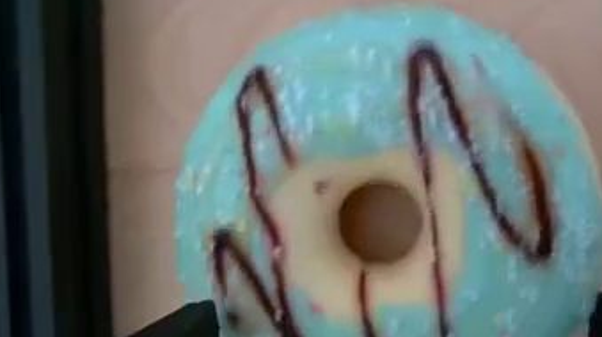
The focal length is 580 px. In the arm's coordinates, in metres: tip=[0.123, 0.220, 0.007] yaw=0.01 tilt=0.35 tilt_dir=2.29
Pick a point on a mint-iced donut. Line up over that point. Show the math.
Mint-iced donut: pixel (386, 224)
Going straight down, the gripper lands at: (399, 312)
Offset right in the image ≈ -0.002 m
Offset up in the image ≈ 0.017 m
Image right, in the arm's axes = (cos(yaw), sin(yaw)) = (cos(0.01), sin(0.01)) = (1.000, 0.010)
Image up, in the arm's axes = (-sin(yaw), cos(yaw)) = (-0.010, 1.000)
Move = offset right · image right + offset up · image up = -0.002 · (1.000, 0.010) + 0.017 · (-0.010, 1.000) = (-0.002, 0.017) m
Goal = tip + move = (0.123, 0.220) + (-0.002, 0.017) = (0.121, 0.237) m
Distance to move = √((-0.002)² + 0.017²) = 0.017 m
Lined up before moving (within 0.02 m)? 0.017 < 0.02, so yes
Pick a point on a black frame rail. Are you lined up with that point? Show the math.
Black frame rail: pixel (22, 153)
Going straight down, the gripper lands at: (399, 312)
Offset right in the image ≈ -0.096 m
Offset up in the image ≈ 0.031 m
Image right, in the arm's axes = (cos(yaw), sin(yaw)) = (cos(0.01), sin(0.01)) = (1.000, 0.010)
Image up, in the arm's axes = (-sin(yaw), cos(yaw)) = (-0.010, 1.000)
Move = offset right · image right + offset up · image up = -0.096 · (1.000, 0.010) + 0.031 · (-0.010, 1.000) = (-0.096, 0.030) m
Goal = tip + move = (0.123, 0.220) + (-0.096, 0.030) = (0.027, 0.250) m
Distance to move = √((-0.096)² + 0.030²) = 0.101 m
Lined up (within 0.02 m)? 0.101 ≥ 0.02, so no
